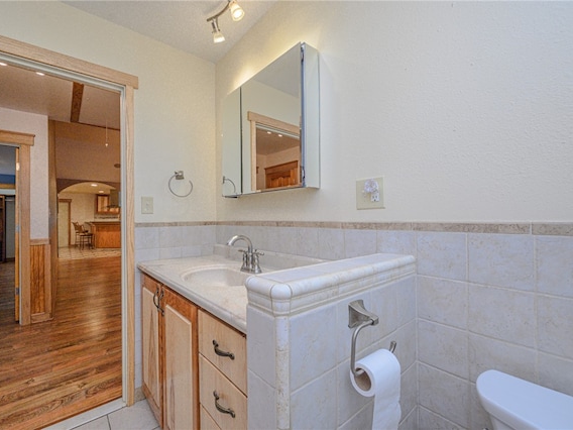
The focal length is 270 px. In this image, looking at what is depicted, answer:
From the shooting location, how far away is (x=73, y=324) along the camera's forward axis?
2.91 m

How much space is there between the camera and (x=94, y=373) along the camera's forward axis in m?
2.00

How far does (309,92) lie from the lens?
1347 mm

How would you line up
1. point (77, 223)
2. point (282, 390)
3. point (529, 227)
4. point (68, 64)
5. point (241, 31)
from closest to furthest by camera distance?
point (282, 390) < point (529, 227) < point (68, 64) < point (241, 31) < point (77, 223)

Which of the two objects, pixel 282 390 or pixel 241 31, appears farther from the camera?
pixel 241 31

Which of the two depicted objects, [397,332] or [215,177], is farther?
[215,177]

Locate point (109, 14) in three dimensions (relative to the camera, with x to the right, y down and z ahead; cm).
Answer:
(-108, -122, 163)

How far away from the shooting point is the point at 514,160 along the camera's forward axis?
2.60ft

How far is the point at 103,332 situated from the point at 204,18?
2.97m

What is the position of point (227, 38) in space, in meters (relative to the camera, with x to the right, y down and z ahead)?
(-0.41, -1.23, 1.87)

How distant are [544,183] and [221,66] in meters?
2.12

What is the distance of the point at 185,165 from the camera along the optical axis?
2007mm

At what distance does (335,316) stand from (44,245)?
3.79 meters

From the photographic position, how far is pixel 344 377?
73cm

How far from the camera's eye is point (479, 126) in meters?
0.86

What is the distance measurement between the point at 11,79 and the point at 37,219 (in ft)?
4.98

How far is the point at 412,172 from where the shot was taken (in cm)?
101

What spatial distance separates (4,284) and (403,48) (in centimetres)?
670

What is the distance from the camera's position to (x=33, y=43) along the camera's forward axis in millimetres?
1445

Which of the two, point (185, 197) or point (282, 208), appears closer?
point (282, 208)

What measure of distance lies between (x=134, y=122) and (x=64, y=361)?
202cm

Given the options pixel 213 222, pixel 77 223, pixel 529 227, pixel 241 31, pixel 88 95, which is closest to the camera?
pixel 529 227

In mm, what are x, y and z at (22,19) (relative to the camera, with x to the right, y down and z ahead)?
(-1410, -1043, 1418)
